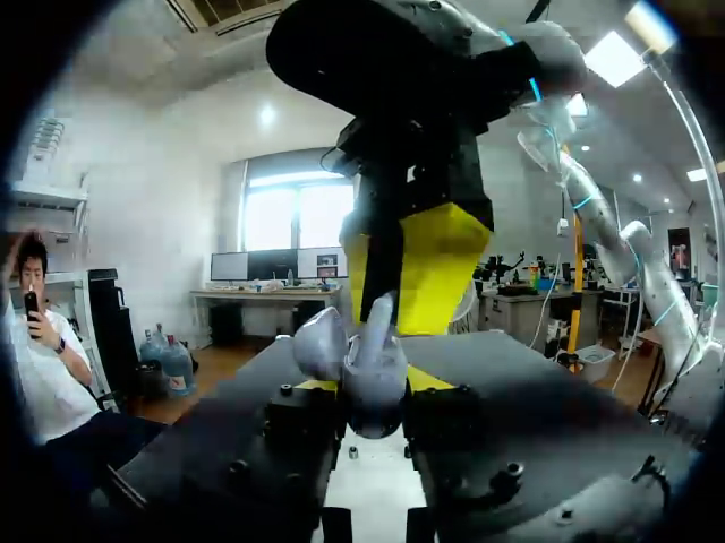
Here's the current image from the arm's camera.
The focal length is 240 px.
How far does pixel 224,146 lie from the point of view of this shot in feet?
roughly 7.4 feet

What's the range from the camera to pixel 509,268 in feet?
roughly 5.6 feet

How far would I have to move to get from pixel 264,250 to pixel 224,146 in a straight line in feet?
roughly 5.0 feet

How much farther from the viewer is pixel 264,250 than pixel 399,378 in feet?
roughly 8.2 feet

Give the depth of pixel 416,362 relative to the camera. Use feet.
roughly 1.6 feet

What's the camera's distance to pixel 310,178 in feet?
roughly 9.5 feet

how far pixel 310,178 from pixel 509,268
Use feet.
roughly 8.4 feet

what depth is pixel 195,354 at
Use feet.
roughly 6.7 feet

